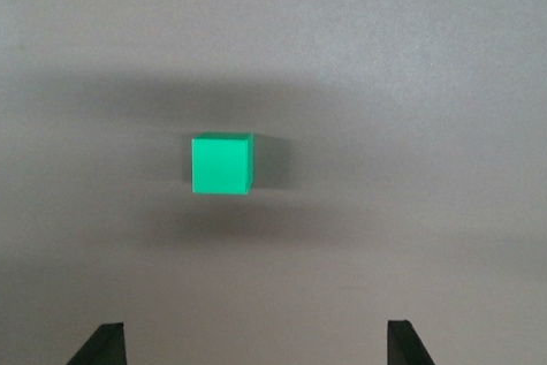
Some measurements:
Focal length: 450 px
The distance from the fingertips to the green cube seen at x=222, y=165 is 0.135 m.
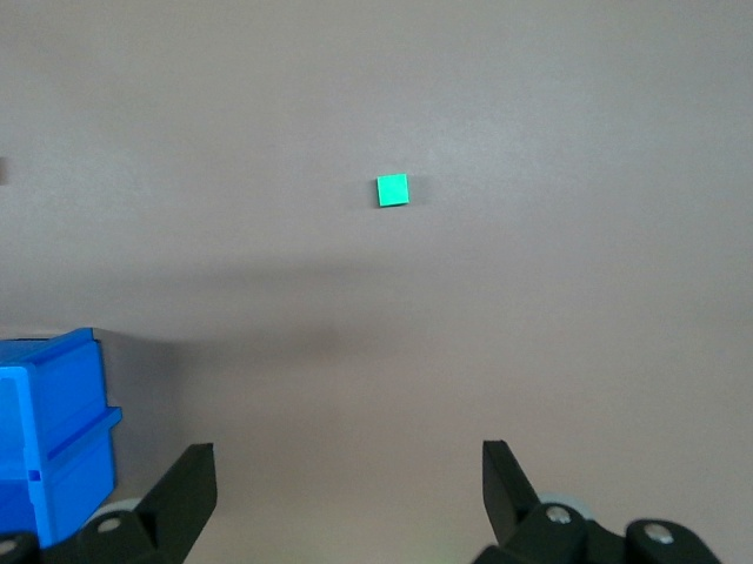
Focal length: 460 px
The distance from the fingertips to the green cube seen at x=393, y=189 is 0.419 m.
